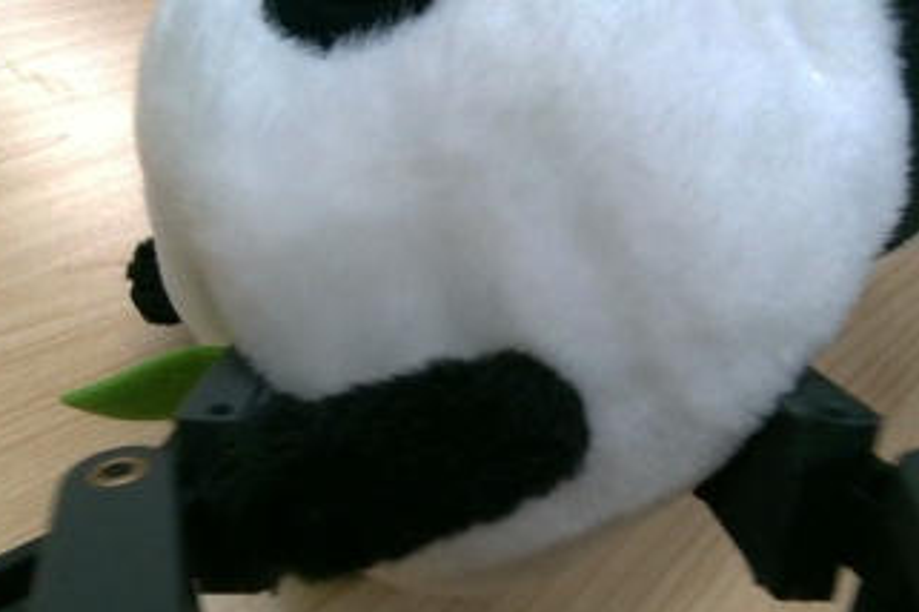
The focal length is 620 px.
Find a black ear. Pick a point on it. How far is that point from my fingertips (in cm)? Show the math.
Where the fingertips would meet: pixel (484, 354), depth ≈ 11.2 cm
Black ear: pixel (396, 473), depth ≈ 8.7 cm
Forward = object depth - fingertip depth = 8.7 - 11.2 = -2.5 cm
Right of the fingertips ≈ -1.4 cm
Down from the fingertips ≈ 1.6 cm
Distance = √(forward² + right² + down²) = √((-2.5)² + (-1.4)² + 1.6²) = 3.3 cm
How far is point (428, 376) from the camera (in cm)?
8.9
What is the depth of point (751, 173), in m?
0.079
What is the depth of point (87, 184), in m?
0.195
